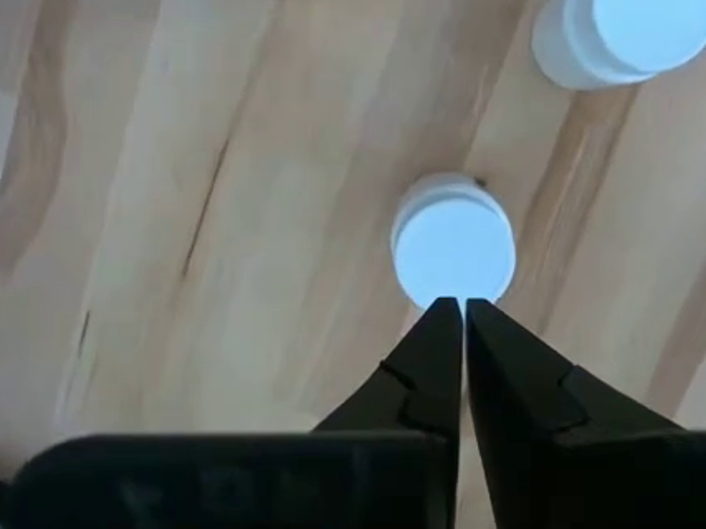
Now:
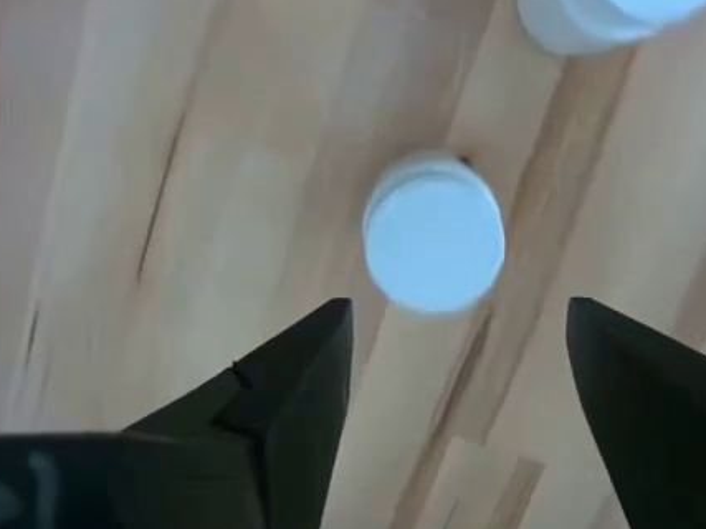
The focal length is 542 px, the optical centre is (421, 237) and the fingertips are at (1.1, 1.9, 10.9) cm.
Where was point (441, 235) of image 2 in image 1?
[461, 249]
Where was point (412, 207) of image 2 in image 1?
[433, 225]
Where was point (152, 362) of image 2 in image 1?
[191, 359]
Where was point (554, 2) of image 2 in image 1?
[564, 45]
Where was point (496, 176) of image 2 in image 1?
[510, 196]
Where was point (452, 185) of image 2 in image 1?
[469, 207]
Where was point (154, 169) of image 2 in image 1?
[202, 179]
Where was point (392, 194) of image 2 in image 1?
[420, 212]
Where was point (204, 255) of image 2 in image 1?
[243, 260]
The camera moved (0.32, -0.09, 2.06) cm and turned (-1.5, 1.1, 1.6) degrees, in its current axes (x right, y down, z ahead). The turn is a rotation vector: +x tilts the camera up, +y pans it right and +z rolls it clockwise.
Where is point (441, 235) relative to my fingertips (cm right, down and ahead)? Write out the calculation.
In image 1: (461, 249)
Lens distortion: small, but the shift is too small to rely on once the turn is undone
Depth ≈ 13.4 cm
Right of the camera = (x − centre x) × depth ÷ focal length = (441 − 421) × 13.4 ÷ 542 = 0.5 cm
Down from the camera = (y − centre y) × depth ÷ focal length = (235 − 237) × 13.4 ÷ 542 = 0.0 cm
From the fingertips = (right, down, depth) − fingertips = (0.5, 0.0, 13.4) − (1.1, 1.9, 10.9) = (-0.6, -1.9, 2.5) cm
Between the fingers? no
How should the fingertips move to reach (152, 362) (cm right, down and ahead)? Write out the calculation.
In image 1: (191, 359)
Lens distortion: small
Without the rotation = (191, 359) rotated by (1.5, -1.1, -1.6) degrees = (183, 352)
Shift in x = 183 − 152 = 31 px
Pixels from centre = 183 − 421 = -238 px
Depth = (focal length × move right − pixels from centre × move ahead) ÷ shift = (542 × 0.32 − (-238) × 2.06) ÷ 31 = (173.44 − (-490.28)) ÷ 31 = 663.72 ÷ 31 = 21.4 cm
Right of the camera = (x − centre x) × depth ÷ focal length = (152 − 421) × 21.4 ÷ 542 = -10.6 cm
Down from the camera = (y − centre y) × depth ÷ focal length = (362 − 237) × 21.4 ÷ 542 = 4.9 cm
From the fingertips = (right, down, depth) − fingertips = (-10.6, 4.9, 21.4) − (1.1, 1.9, 10.9) = (-11.7, 3.0, 10.5) cm
Between the fingers? no
